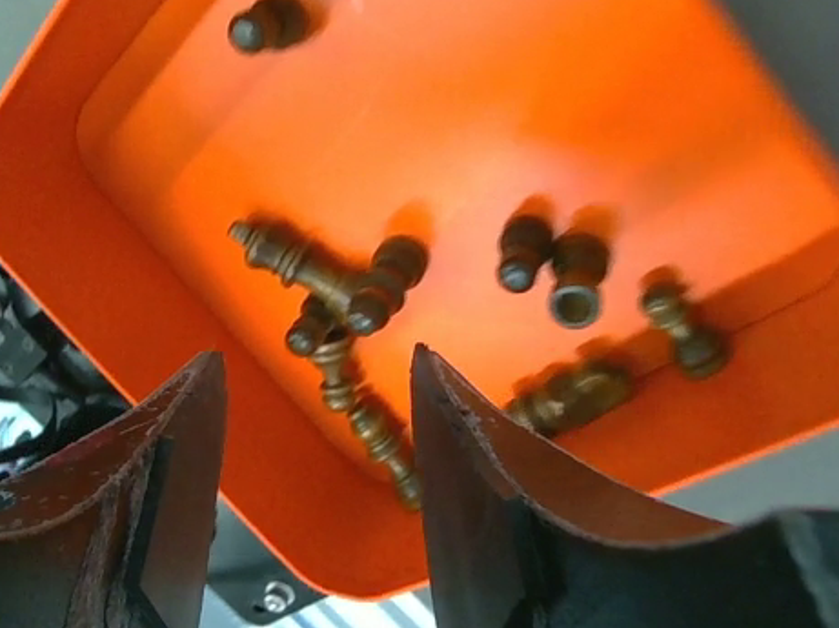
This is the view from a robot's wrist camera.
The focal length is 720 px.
For alignment with the orange tray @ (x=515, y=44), the direction of travel is right.
In the pointing direction, the distance still to close between the jaws and the orange tray is 89 mm.
